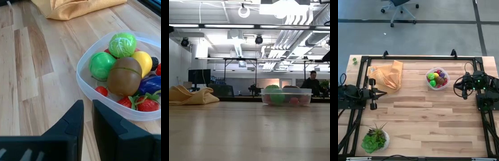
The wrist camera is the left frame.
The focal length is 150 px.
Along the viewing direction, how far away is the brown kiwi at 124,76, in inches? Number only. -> 8.6
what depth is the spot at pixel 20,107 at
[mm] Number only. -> 286
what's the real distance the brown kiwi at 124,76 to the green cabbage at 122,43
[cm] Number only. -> 6.9
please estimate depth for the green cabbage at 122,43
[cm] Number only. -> 25.5
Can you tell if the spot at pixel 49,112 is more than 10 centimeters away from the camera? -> Yes
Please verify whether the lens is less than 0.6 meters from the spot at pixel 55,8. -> Yes
